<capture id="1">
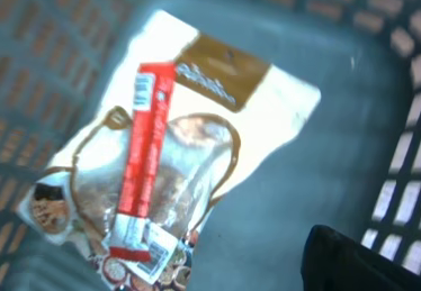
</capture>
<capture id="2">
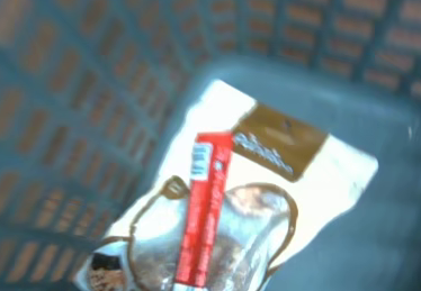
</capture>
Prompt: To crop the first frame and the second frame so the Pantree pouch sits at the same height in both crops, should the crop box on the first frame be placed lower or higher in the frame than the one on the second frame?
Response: higher

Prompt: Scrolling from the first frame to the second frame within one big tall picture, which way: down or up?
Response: up

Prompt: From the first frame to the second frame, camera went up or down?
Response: up

